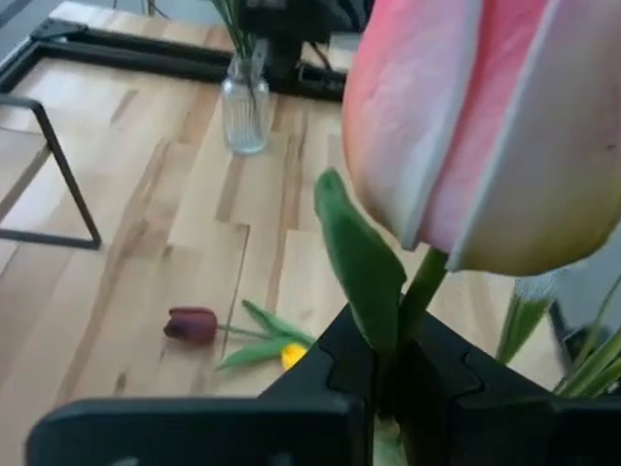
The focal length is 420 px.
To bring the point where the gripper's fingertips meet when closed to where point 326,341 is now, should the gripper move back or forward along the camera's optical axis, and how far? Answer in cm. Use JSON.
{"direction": "back", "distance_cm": 3.1}

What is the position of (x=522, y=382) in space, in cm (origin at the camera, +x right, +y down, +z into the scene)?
(3.1, 2.2, 6.0)

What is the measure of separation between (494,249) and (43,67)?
818mm

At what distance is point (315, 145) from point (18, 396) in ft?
1.478

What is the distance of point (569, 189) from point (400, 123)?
0.028m

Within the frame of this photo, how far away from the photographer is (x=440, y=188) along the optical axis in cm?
6.5

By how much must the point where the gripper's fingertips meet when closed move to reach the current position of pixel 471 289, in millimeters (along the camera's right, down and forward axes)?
(176, 48, 382)

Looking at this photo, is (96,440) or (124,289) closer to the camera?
(96,440)

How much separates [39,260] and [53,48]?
1.367 feet

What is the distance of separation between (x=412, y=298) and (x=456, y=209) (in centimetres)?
2.2

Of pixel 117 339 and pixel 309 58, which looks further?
pixel 309 58

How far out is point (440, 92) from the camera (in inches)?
2.42

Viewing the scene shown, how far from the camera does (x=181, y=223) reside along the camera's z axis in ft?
1.705

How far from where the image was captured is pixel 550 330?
475 millimetres

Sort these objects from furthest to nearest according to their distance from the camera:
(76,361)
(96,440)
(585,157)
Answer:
(76,361) → (585,157) → (96,440)

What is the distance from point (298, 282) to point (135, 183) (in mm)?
257

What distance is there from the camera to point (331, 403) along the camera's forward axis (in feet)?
0.115

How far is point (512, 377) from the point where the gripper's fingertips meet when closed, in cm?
4.9

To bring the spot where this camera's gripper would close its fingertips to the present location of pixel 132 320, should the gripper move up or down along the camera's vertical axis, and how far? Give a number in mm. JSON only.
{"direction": "down", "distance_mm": 69}

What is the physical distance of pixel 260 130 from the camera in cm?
58.9

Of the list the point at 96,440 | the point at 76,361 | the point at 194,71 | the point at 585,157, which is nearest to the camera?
the point at 96,440

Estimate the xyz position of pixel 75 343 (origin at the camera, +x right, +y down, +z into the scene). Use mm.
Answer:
(-226, 107, 420)

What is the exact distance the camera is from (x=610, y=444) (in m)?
0.034

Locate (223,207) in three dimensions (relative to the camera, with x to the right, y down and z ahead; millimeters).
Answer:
(-108, -32, 536)

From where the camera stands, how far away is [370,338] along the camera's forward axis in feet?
0.248

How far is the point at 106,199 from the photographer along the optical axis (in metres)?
0.537
